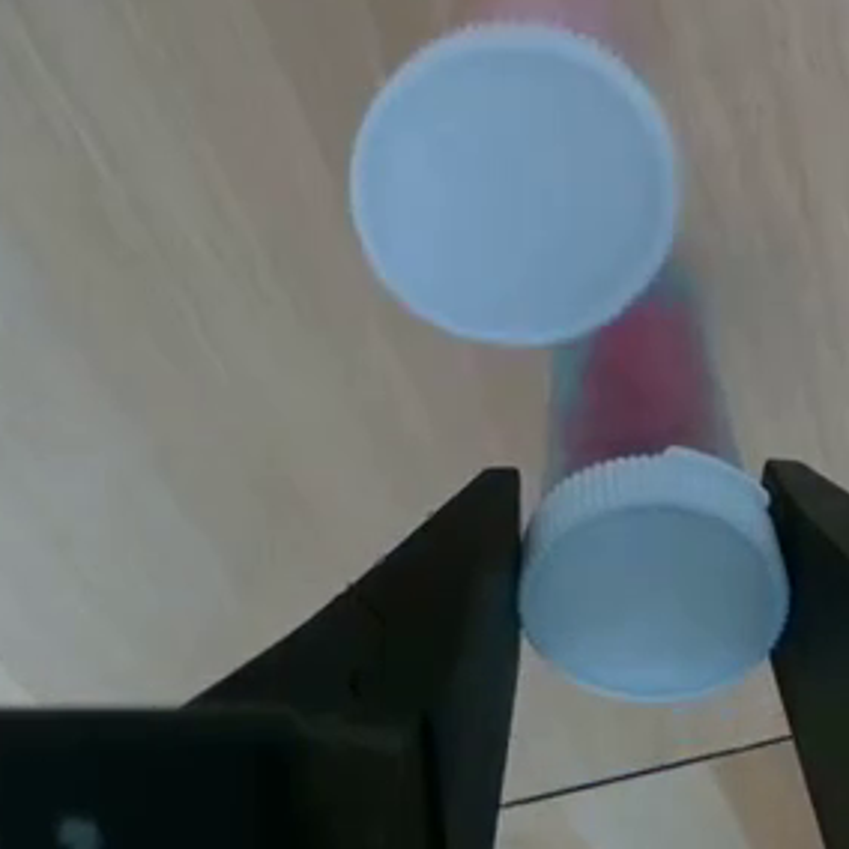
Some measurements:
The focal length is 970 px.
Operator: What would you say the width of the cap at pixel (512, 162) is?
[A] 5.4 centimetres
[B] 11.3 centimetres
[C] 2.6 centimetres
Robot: C
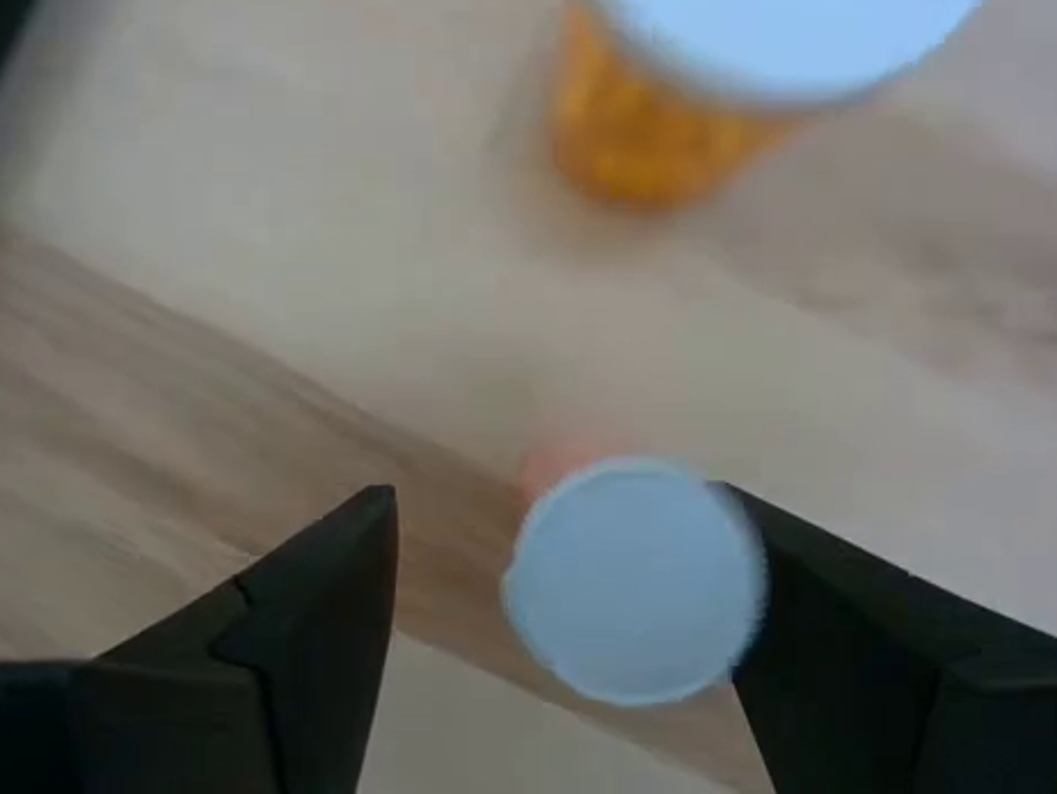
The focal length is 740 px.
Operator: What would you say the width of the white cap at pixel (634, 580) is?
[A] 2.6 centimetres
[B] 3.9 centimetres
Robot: A
